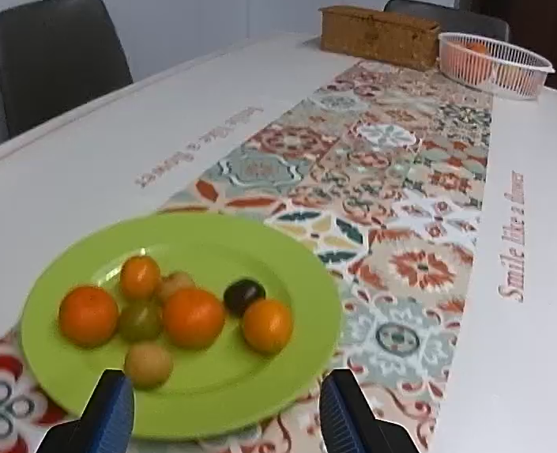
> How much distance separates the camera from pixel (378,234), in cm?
Roughly 43 centimetres.
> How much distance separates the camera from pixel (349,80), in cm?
Roughly 84 centimetres.
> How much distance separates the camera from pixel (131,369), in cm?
Roughly 26 centimetres.
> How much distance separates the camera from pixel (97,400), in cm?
Roughly 10 centimetres.
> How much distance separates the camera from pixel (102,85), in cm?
Roughly 116 centimetres.
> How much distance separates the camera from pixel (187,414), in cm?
Roughly 25 centimetres.
